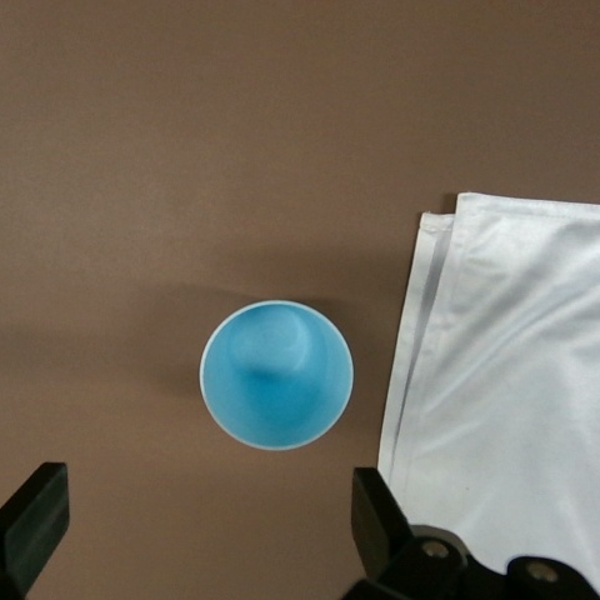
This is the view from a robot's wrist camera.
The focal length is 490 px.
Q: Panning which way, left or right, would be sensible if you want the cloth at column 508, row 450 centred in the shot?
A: right
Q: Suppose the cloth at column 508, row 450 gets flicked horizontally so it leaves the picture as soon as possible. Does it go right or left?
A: right
